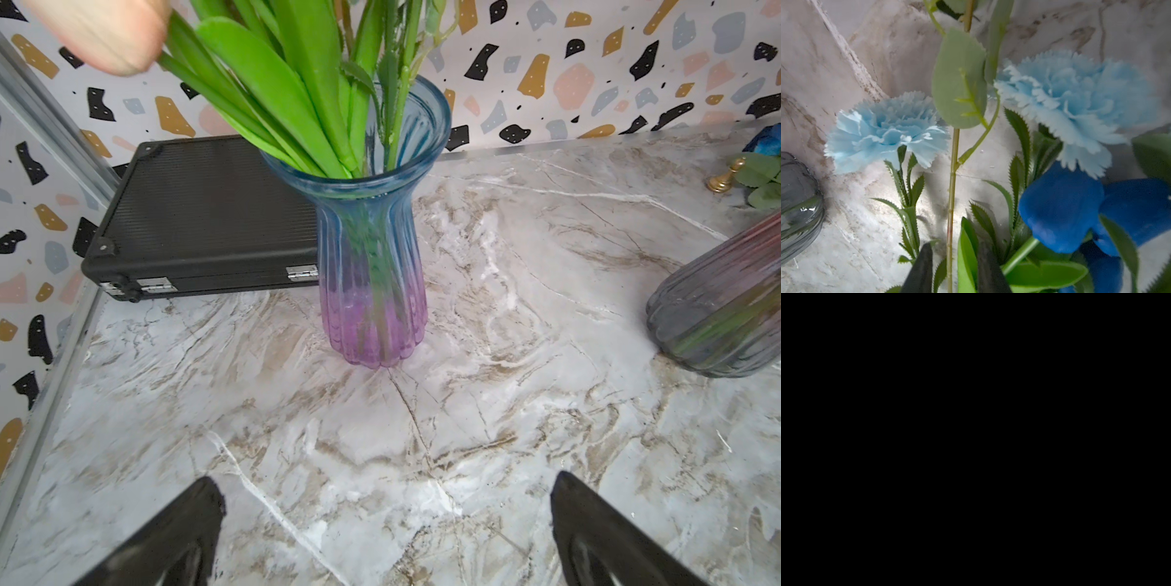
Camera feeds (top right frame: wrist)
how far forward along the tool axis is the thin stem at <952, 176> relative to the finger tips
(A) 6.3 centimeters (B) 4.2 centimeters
A
